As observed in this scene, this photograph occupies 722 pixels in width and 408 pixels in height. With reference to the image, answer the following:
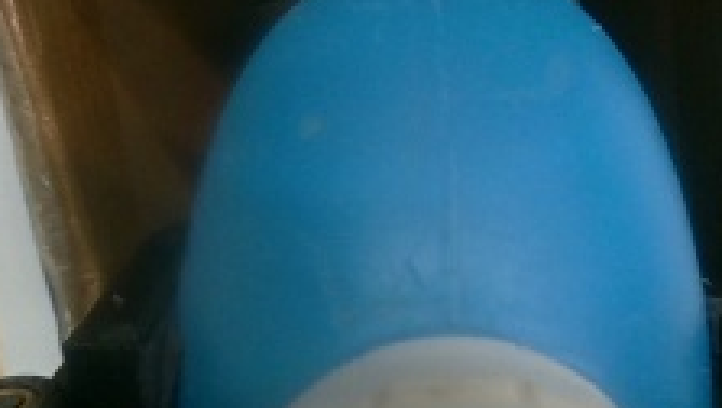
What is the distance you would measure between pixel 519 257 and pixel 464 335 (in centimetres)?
1.0

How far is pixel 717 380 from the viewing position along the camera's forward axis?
82 mm

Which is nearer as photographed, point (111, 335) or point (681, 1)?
point (111, 335)

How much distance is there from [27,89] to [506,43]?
6.3 cm

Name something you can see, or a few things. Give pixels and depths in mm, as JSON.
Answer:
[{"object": "open cardboard box", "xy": [92, 108], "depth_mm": 108}, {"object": "blue bottle", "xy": [438, 205], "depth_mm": 74}]

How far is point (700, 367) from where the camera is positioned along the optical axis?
0.080 metres

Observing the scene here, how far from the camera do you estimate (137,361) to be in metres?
0.073

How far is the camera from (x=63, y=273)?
88mm

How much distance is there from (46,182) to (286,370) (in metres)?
0.048

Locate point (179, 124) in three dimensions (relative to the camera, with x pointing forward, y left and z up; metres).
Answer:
(0.142, 0.037, 0.016)

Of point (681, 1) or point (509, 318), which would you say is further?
point (681, 1)

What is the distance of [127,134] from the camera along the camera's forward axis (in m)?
0.120

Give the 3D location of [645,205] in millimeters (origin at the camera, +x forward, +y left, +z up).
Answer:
(80, -32, 0)

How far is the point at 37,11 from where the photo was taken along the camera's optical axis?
0.097m

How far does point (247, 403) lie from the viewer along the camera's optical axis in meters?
0.073

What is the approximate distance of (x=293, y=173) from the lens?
78 millimetres

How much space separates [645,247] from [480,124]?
23 millimetres
